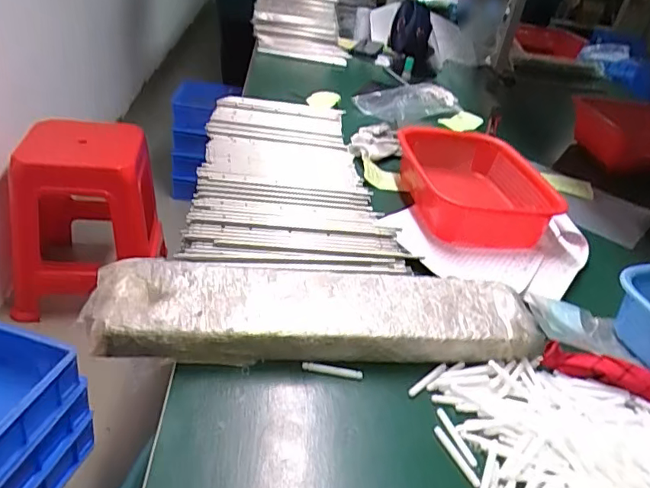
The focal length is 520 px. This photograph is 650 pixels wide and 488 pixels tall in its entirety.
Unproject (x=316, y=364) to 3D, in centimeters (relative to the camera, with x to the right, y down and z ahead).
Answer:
(-0.8, 11.8, 50.9)

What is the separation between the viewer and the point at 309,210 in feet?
2.46

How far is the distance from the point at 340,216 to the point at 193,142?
1.39 meters

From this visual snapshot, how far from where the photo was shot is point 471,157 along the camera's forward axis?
95.4cm

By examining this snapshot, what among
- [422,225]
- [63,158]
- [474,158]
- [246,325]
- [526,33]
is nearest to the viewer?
[246,325]

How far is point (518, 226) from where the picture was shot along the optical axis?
746 mm

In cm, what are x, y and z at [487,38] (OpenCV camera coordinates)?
(54.5, -68.8, 174.5)

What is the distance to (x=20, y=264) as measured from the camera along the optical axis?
1.40 meters

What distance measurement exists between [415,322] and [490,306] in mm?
101

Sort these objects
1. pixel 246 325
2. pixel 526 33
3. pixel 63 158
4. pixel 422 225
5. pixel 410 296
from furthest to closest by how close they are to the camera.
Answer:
pixel 526 33, pixel 63 158, pixel 422 225, pixel 410 296, pixel 246 325

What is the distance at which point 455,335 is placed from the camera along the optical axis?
534mm

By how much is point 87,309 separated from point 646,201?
3.666 feet

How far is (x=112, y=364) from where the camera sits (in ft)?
4.00

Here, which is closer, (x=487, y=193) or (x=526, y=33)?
(x=487, y=193)

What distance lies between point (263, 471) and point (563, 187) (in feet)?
2.63

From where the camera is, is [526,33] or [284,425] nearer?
[284,425]

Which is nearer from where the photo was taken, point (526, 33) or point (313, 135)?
point (313, 135)

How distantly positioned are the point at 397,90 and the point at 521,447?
998 mm

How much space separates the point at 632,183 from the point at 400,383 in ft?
2.87

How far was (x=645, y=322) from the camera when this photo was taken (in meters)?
0.58

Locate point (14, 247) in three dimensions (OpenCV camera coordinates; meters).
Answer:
(-0.821, 0.009, 1.380)

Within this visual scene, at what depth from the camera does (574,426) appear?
1.570 ft

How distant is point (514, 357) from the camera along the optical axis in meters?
0.55
